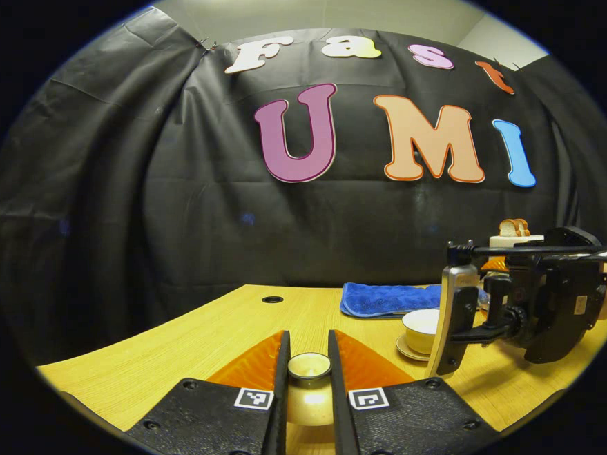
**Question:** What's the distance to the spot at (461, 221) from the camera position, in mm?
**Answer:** approx. 517 mm

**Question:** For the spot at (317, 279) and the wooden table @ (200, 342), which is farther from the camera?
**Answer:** the spot at (317, 279)

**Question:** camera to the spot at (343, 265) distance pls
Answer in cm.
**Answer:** approx. 62.5 cm

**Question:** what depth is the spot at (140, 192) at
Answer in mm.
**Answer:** approx. 503 mm

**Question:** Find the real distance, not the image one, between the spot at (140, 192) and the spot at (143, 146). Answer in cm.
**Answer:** approx. 16.5 cm

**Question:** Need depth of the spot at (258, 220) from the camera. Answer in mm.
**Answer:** approx. 659 mm

